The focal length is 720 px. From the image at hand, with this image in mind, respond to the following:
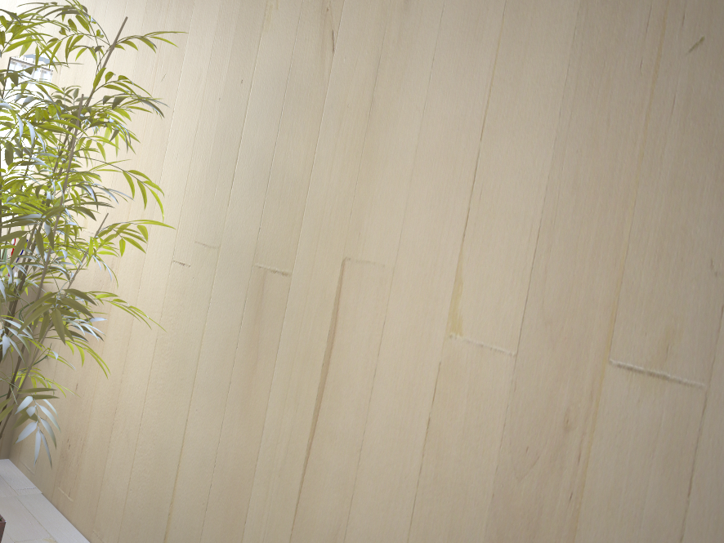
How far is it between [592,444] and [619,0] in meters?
0.85

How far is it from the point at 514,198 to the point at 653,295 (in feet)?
1.15

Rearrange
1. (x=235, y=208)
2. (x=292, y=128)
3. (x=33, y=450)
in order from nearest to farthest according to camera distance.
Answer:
(x=292, y=128)
(x=235, y=208)
(x=33, y=450)

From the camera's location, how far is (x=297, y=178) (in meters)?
2.02

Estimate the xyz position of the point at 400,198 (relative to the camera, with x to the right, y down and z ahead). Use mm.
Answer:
(93, -176, 1739)

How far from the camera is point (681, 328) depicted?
4.14ft

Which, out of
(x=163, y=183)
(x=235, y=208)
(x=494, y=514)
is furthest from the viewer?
(x=163, y=183)

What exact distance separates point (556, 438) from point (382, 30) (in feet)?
3.55

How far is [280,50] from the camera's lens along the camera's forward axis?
2133mm

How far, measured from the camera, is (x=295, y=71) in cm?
207

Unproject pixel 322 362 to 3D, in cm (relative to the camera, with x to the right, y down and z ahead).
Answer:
(-10, 23, 187)

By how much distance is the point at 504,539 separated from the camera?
4.79 ft

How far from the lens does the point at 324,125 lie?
1959mm

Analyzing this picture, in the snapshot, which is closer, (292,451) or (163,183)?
(292,451)

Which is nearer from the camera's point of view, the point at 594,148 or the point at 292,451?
the point at 594,148

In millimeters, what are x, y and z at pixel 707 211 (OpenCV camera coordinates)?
(591, -104, 1247)

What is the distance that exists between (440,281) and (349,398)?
0.39 meters

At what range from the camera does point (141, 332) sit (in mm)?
2517

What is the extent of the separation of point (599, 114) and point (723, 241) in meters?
0.34

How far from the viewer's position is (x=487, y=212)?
156 centimetres

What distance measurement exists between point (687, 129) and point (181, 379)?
166 centimetres

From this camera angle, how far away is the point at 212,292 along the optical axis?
2246mm

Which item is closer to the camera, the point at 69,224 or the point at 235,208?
the point at 69,224
